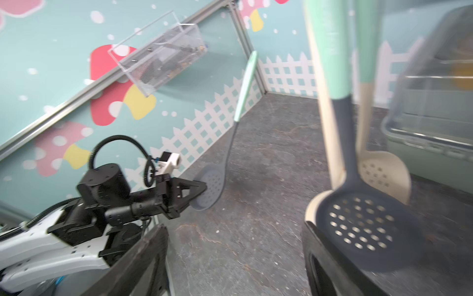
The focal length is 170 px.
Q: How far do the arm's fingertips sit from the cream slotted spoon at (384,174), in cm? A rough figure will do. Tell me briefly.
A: The cream slotted spoon at (384,174) is 26 cm away.
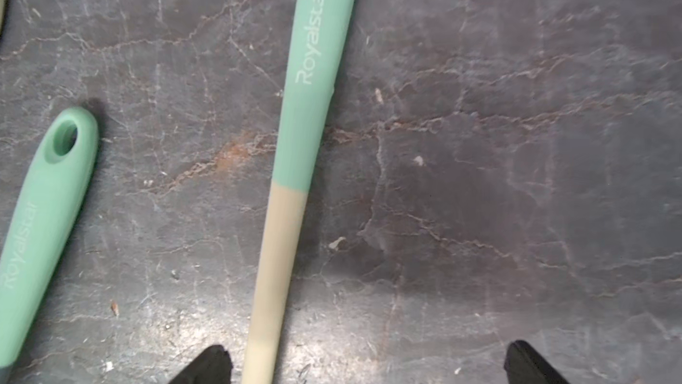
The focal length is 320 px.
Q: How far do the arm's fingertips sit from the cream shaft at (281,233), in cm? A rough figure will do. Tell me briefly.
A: The cream shaft at (281,233) is 5 cm away.
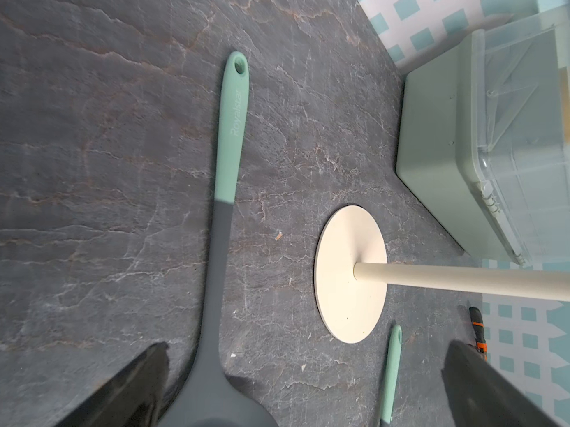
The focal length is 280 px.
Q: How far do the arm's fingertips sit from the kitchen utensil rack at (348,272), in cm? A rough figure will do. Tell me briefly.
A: The kitchen utensil rack at (348,272) is 21 cm away.
